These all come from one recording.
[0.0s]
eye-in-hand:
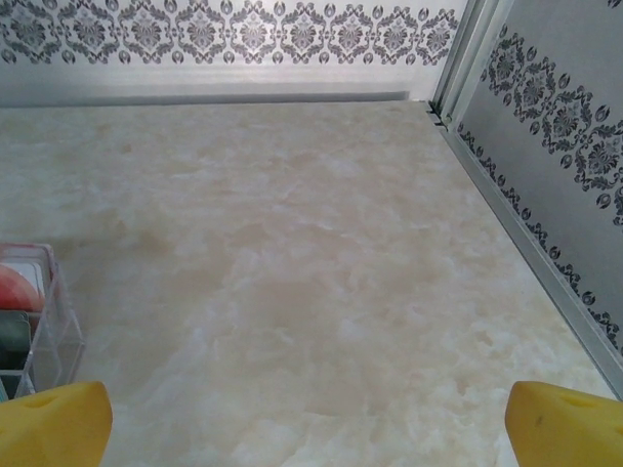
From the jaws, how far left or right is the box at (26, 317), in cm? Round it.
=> Left by 16 cm
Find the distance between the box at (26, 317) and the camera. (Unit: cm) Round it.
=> 23 cm
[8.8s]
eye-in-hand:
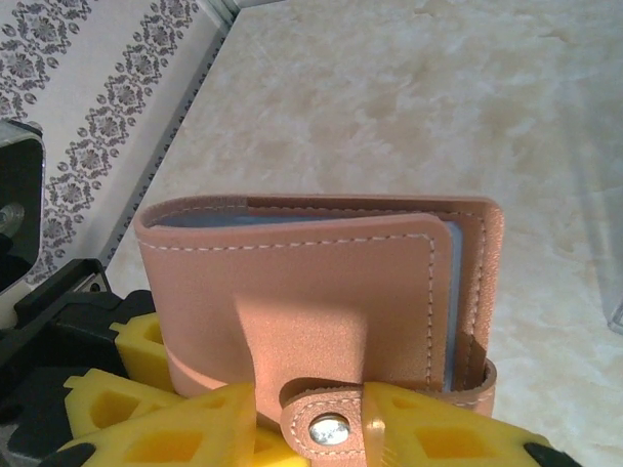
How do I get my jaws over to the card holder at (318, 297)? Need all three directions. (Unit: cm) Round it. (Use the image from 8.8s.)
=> Right by 0 cm, up by 3 cm, forward by 0 cm
